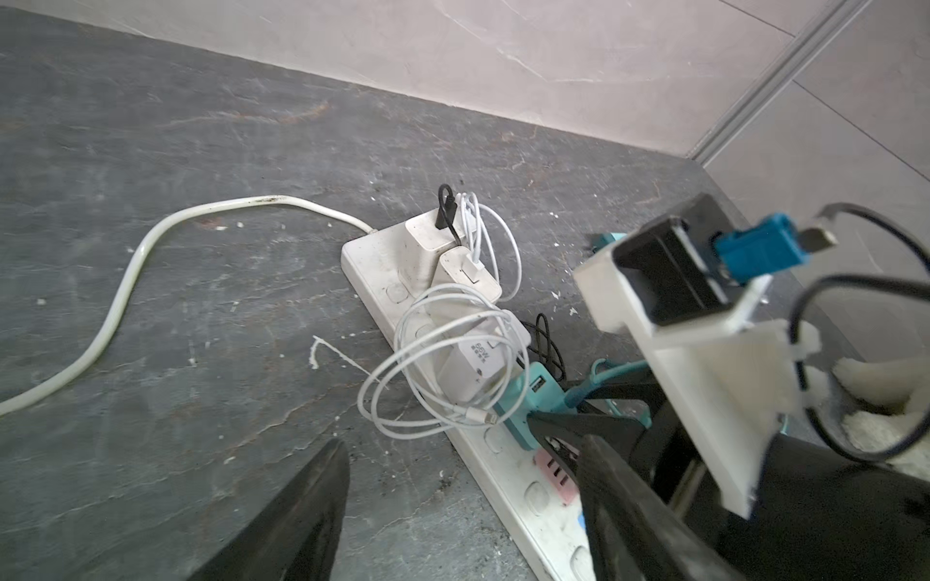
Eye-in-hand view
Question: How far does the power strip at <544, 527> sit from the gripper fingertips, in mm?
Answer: 160

